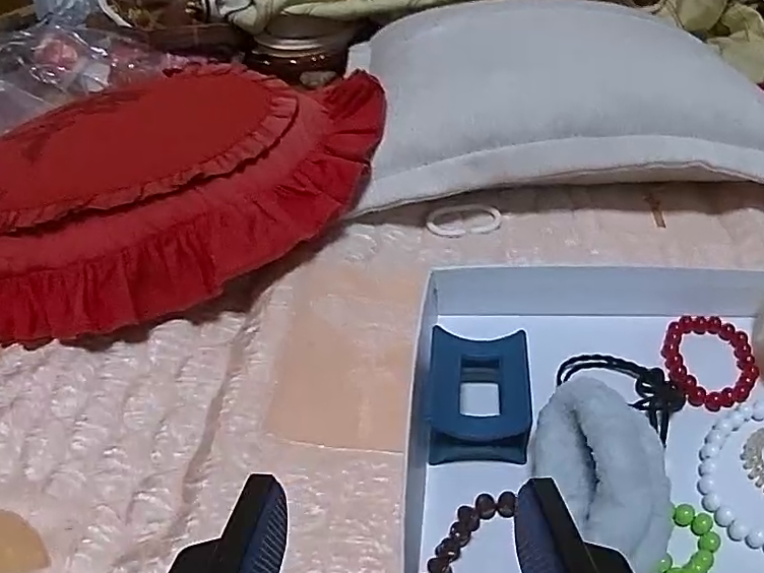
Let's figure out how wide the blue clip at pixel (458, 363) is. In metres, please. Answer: 0.05 metres
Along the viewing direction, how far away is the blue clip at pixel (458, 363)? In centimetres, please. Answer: 30 centimetres
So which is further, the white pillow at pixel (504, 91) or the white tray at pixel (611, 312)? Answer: The white pillow
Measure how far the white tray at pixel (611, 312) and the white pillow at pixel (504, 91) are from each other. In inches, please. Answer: 7 inches
